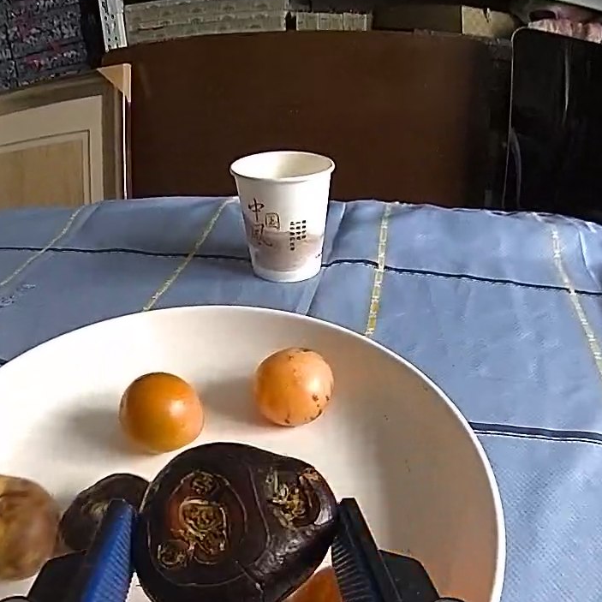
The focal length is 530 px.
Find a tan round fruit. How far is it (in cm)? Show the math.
Position in the image: (291, 388)
Opposite edges: (253, 387), (333, 387)
Apparent size = 333 - 253 = 80 px
Actual size ≈ 3.8 cm
Depth = focal length × actual size / apparent size = 530 × 3.8 / 80 = 25.2 cm
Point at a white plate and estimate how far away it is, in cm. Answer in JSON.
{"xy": [391, 443], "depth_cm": 23.4}
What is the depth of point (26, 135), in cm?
118.1
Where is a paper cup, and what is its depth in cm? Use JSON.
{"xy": [282, 187], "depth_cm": 33.5}
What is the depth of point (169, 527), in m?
0.11
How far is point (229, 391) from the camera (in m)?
0.28
